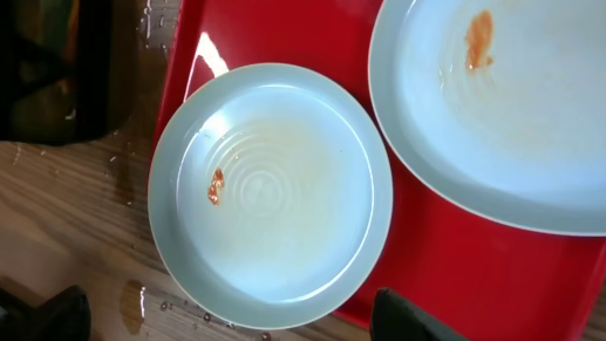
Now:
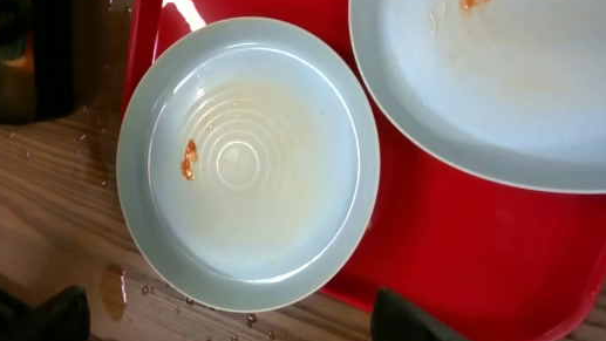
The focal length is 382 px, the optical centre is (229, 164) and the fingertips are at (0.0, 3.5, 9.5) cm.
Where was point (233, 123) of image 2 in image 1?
[258, 156]
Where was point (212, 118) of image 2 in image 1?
[239, 150]
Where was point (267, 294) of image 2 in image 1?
[283, 314]
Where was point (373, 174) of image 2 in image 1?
[386, 208]
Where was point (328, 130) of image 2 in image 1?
[346, 166]
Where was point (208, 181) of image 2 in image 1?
[232, 206]
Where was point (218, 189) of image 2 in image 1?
[242, 214]
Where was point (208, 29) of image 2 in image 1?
[238, 72]
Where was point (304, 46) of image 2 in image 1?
[325, 91]
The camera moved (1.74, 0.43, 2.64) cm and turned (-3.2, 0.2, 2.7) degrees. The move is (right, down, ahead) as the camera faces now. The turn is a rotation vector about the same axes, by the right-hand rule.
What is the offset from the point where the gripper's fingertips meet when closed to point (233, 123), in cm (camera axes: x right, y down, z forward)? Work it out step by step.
Same point in image 1: (258, 156)
Lens distortion: small
Corrected for the turn = (258, 156) rotated by (3.2, -0.2, -2.7) degrees = (256, 133)
Shift in x = 256 - 233 = 23 px
Pixels from centre = 256 - 229 = 27 px
Depth = (focal length · move right - pixels from centre · move ahead) / shift = (382 · 1.74 - 27 · 2.64) / 23 = (664.68 - 71.28) / 23 = 593.4 / 23 = 25.8 cm
Right of the camera = (x - centre x) · depth / focal length = (233 - 229) · 25.8 / 382 = 0.3 cm
Down from the camera = (y - centre y) · depth / focal length = (123 - 164) · 25.8 / 382 = -2.8 cm
Offset = (right, down, depth) - fingertips = (0.3, -2.8, 25.8) - (0.0, 3.5, 9.5) = (0.3, -6.3, 16.3) cm
Between the fingers? no
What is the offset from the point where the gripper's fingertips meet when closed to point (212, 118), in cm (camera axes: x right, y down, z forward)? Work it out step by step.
Same point in image 1: (239, 150)
Lens distortion: small
Corrected for the turn = (239, 150) rotated by (3.2, -0.2, -2.7) degrees = (237, 128)
Shift in x = 237 - 212 = 25 px
Pixels from centre = 237 - 229 = 8 px
Depth = (focal length · move right - pixels from centre · move ahead) / shift = (382 · 1.74 - 8 · 2.64) / 25 = (664.68 - 21.12) / 25 = 643.56 / 25 = 25.7 cm
Right of the camera = (x - centre x) · depth / focal length = (212 - 229) · 25.7 / 382 = -1.1 cm
Down from the camera = (y - centre y) · depth / focal length = (118 - 164) · 25.7 / 382 = -3.1 cm
Offset = (right, down, depth) - fingertips = (-1.1, -3.1, 25.7) - (0.0, 3.5, 9.5) = (-1.1, -6.6, 16.2) cm
Between the fingers? no
